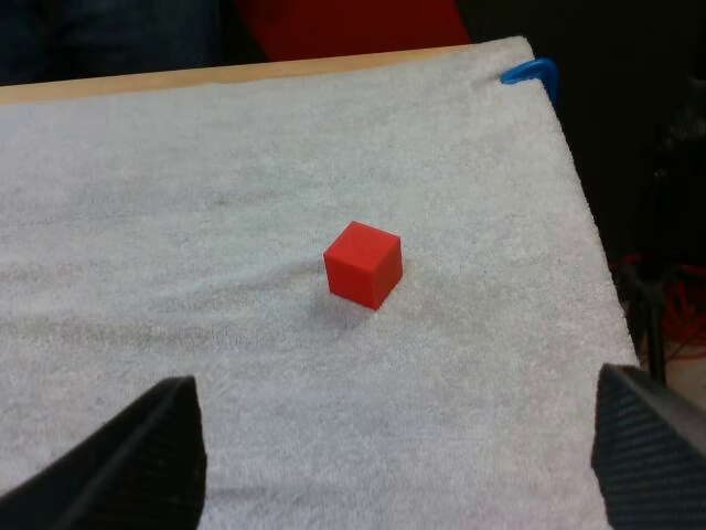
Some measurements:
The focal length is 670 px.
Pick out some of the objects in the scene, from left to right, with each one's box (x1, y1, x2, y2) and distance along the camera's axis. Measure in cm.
- white towel: [0, 39, 633, 530], 54.0 cm
- red cube: [323, 222, 403, 309], 44.2 cm
- blue plastic clamp: [500, 57, 559, 106], 64.7 cm

